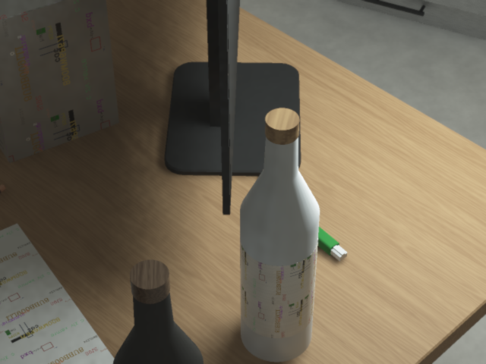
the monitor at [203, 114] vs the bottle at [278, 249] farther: the monitor
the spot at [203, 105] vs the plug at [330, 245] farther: the spot at [203, 105]
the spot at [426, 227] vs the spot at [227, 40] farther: the spot at [426, 227]
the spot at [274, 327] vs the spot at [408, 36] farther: the spot at [408, 36]
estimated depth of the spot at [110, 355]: 1146 millimeters
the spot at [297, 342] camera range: 1126 millimeters
